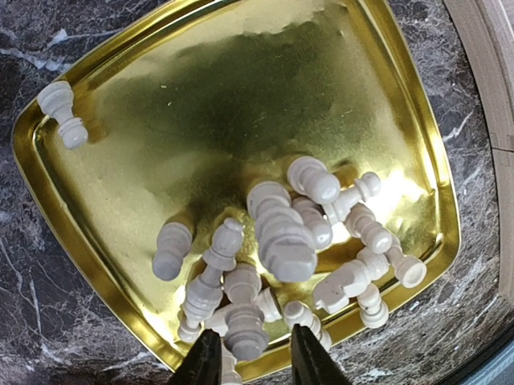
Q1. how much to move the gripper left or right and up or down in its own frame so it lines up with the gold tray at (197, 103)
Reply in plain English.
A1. To center the gold tray at (197, 103) on the tool axis, the gripper moves 2.4 centimetres to the left and 7.7 centimetres up.

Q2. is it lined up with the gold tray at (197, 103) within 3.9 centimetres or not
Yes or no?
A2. No.

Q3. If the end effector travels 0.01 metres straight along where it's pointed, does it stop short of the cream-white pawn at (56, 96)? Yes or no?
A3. Yes.

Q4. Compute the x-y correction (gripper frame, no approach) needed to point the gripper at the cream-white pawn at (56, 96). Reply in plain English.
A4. Aligning the claw with the cream-white pawn at (56, 96) in the tool frame takes 7.8 centimetres to the left and 8.7 centimetres up.

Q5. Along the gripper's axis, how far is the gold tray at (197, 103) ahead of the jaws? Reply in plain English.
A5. Along where the gripper points, the separation between its tips and the gold tray at (197, 103) is 4.8 centimetres.

